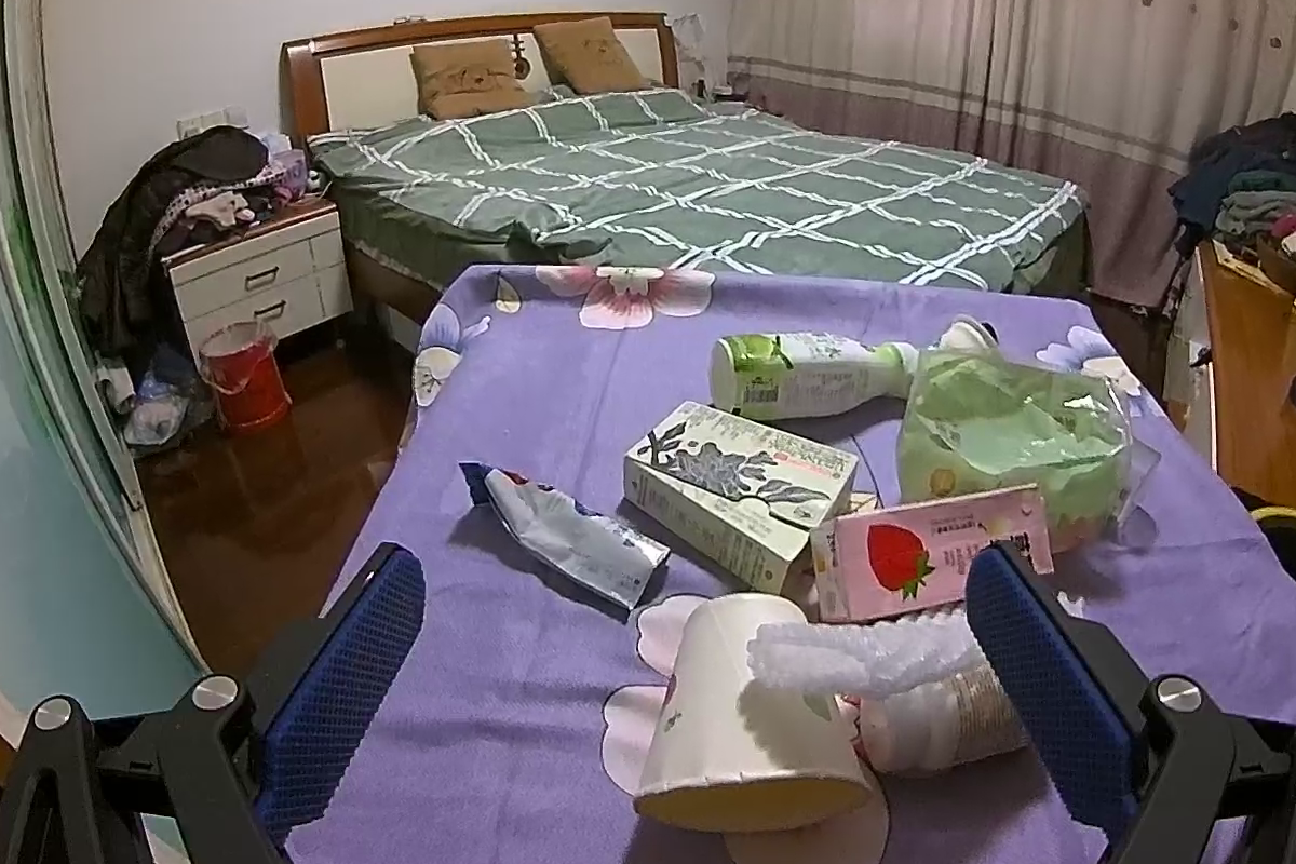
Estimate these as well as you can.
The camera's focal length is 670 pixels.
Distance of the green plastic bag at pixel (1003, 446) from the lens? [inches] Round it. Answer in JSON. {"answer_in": 13}
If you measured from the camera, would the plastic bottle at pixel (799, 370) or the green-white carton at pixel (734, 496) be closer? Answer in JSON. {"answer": "green-white carton"}
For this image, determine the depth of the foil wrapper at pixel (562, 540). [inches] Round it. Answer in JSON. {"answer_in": 13}
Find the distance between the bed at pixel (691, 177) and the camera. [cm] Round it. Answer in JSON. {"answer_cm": 176}
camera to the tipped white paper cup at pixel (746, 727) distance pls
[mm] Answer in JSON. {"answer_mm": 199}
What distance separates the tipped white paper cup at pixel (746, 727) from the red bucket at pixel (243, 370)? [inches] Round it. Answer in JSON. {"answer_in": 70}
